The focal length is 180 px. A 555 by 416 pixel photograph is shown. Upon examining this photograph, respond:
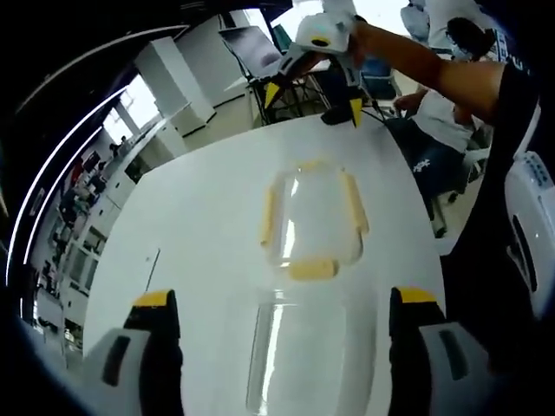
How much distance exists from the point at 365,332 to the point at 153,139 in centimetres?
301.3

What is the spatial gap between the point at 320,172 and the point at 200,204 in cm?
29.3

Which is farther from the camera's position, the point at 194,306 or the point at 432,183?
the point at 432,183

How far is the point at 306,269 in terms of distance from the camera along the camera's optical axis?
23.9cm

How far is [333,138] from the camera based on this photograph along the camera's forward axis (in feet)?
1.318

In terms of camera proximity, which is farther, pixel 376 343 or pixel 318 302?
pixel 318 302

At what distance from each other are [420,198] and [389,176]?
2.77 inches

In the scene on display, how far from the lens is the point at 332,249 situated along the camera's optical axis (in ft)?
0.804

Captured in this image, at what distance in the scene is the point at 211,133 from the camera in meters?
2.828

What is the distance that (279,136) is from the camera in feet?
1.596

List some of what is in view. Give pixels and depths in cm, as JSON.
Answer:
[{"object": "white table", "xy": [199, 216], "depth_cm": 39.4}]

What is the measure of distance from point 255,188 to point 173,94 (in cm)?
399.4

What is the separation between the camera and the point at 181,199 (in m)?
0.473

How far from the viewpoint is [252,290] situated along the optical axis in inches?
9.73

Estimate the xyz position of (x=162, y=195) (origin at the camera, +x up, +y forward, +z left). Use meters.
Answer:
(0.045, 0.552, 0.424)

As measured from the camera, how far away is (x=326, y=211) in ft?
0.938

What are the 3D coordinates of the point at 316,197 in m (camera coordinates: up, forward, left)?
(0.019, 0.312, -0.059)
